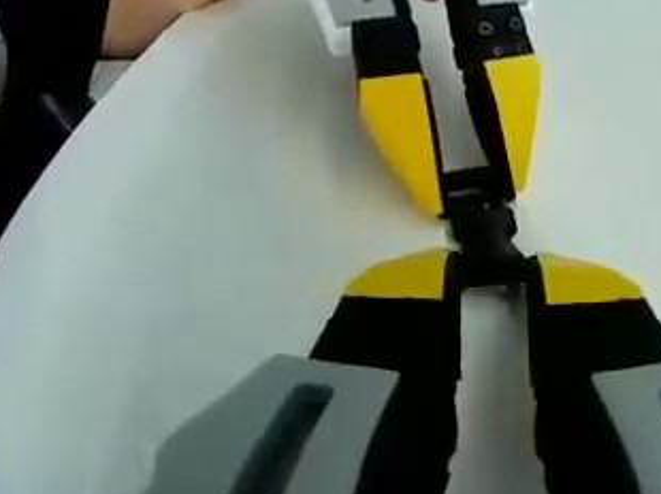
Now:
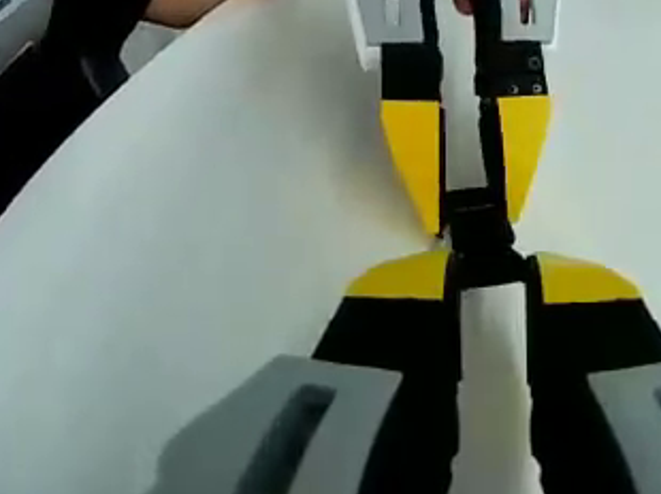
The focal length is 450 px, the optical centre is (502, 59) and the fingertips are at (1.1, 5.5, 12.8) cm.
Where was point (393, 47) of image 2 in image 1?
[364, 25]
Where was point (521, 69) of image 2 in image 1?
[502, 31]
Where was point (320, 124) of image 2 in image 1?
[292, 121]
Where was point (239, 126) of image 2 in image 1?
[214, 134]
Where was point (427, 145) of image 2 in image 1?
[416, 118]
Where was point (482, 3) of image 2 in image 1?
out of view
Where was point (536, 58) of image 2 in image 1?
[516, 19]
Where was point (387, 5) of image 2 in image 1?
out of view
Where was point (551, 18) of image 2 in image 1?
out of view
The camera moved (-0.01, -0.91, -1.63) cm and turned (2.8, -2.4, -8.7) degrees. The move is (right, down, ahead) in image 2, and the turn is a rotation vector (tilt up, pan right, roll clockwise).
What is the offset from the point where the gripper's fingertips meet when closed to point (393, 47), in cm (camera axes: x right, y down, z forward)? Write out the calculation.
In image 1: (364, 25)
Lens distortion: too large to triangulate
Depth by eye ~ 15.7 cm
Right of the camera = (x - centre x) * depth / focal length = (393 - 502) * 15.7 / 450 = -3.8 cm
Down from the camera = (y - centre y) * depth / focal length = (47 - 59) * 15.7 / 450 = -0.4 cm
From the fingertips = (right, down, depth) - fingertips = (-3.8, -0.4, 15.7) - (1.1, 5.5, 12.8) = (-4.9, -5.9, 2.9) cm
Between the fingers? no
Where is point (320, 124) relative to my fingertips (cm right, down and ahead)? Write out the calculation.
In image 1: (292, 121)
Lens distortion: too large to triangulate
Depth by eye ~ 19.7 cm
Right of the camera ~ -8.5 cm
Down from the camera ~ 3.1 cm
From the fingertips = (right, down, depth) - fingertips = (-8.5, 3.1, 19.7) - (1.1, 5.5, 12.8) = (-9.6, -2.4, 6.9) cm
Between the fingers? no
